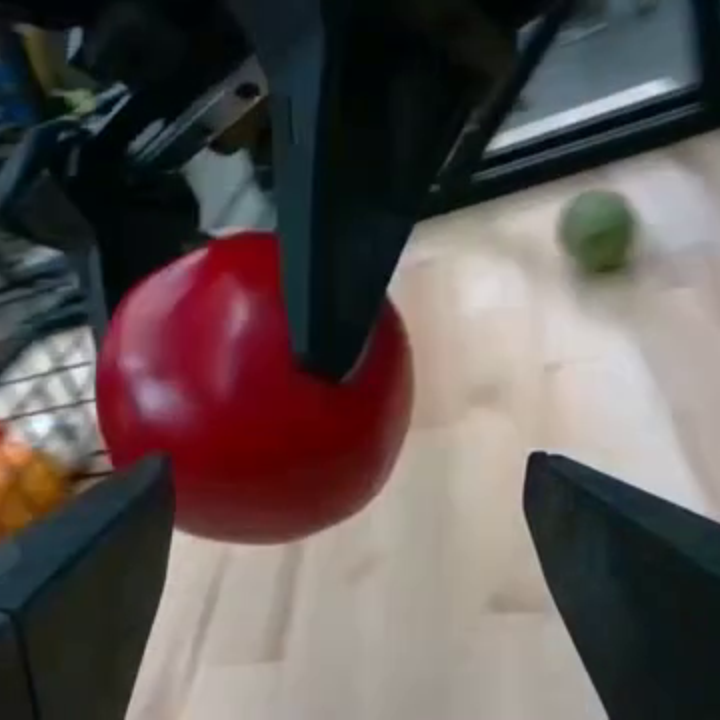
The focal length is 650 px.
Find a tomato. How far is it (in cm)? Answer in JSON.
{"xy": [251, 387], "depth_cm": 11.7}
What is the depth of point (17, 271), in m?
4.186
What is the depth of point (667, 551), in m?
0.072
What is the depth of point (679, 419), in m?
0.296
